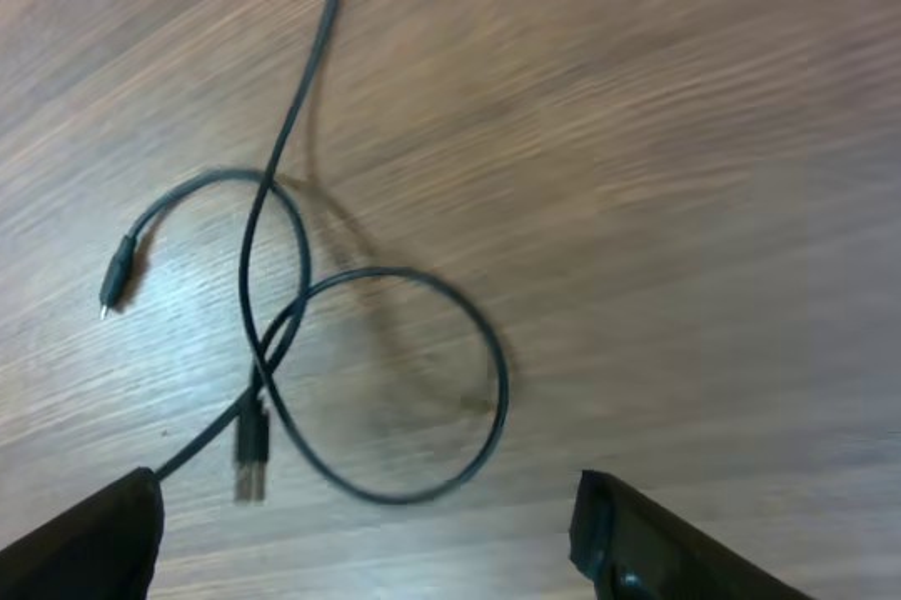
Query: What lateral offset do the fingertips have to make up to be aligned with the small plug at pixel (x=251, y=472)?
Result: Something like 5.5 cm left.
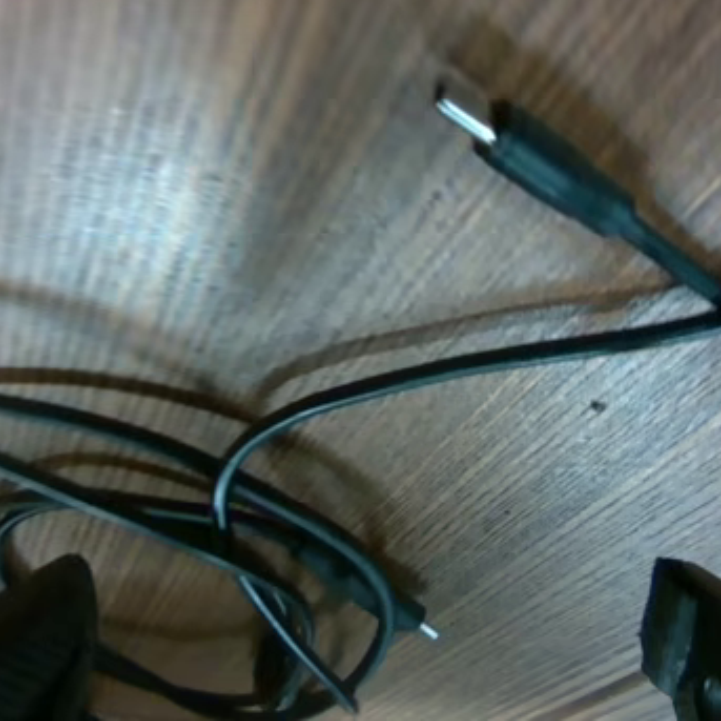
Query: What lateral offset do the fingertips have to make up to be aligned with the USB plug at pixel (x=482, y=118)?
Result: Something like 1.2 cm right.
